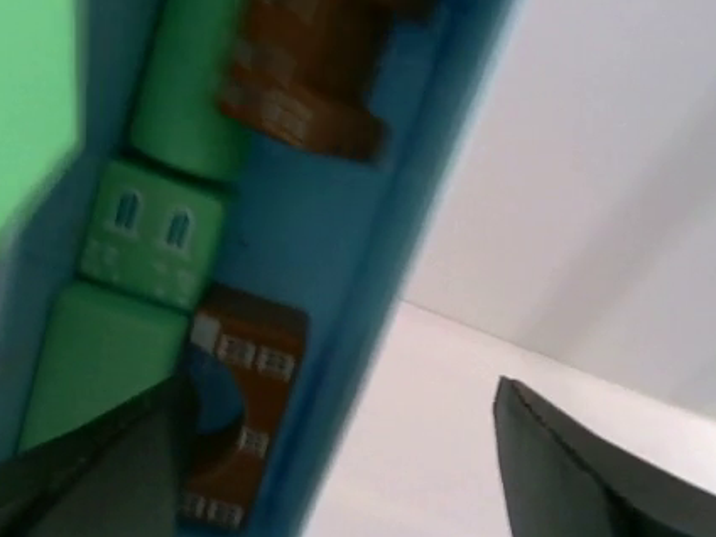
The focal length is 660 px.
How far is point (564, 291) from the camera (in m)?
0.690
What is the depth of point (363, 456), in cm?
63.5
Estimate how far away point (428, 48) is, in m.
0.168
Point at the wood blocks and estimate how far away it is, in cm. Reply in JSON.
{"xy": [151, 223], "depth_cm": 14.8}
